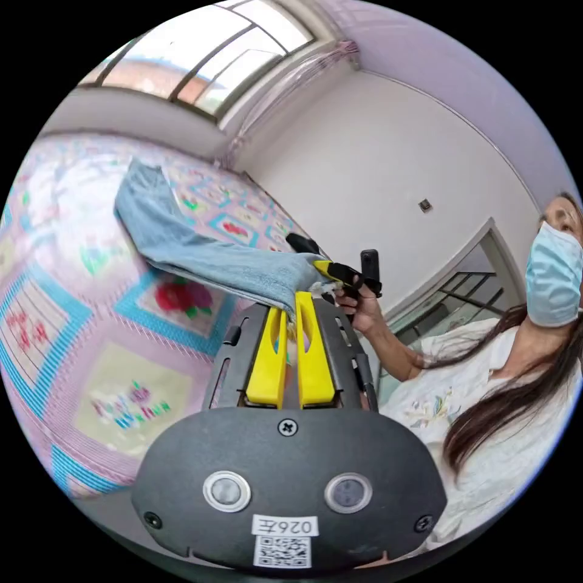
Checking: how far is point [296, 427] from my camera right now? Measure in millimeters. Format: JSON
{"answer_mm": 46}
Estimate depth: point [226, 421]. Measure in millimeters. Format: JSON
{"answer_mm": 47}
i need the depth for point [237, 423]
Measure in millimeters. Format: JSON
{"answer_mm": 46}
